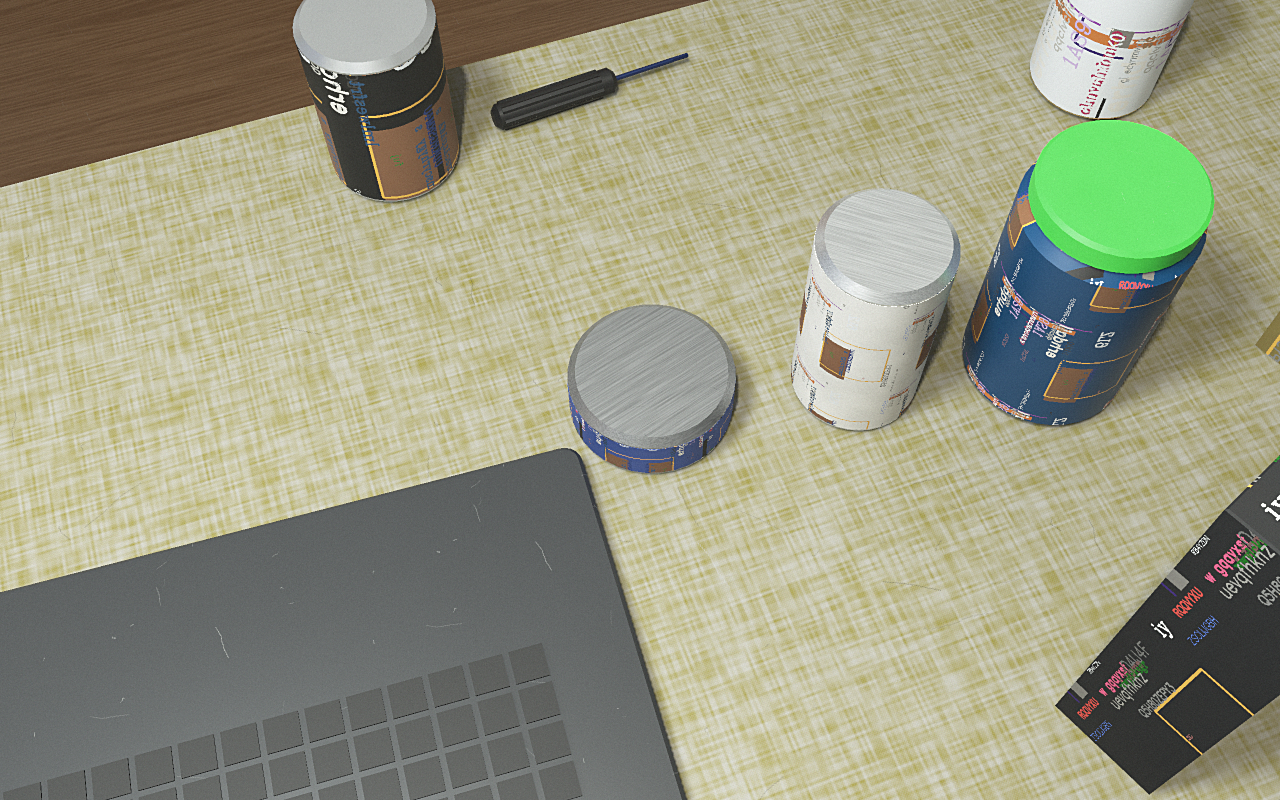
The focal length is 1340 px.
Query: Jaw opening for the can at (872, 306) (inches)? Reply in plain English.
Result: The real-world width of the can at (872, 306) is close to 2.5 inches.
Query: Set the gripper width for the jar: how wide is it (inches)? Reply in plain English.
Result: The true width of the jar is 3.2 inches.
Query: how far between the can at (872, 306) and the jar at (1085, 269)
Report lengths in inches. Reply in plain English.
Result: The distance of the can at (872, 306) from the jar at (1085, 269) is about 3.7 inches.
Query: Check the length of the jar. Report lengths in inches. Reply in plain English.
Result: The estimate for the length of the jar is 6.3 inches.
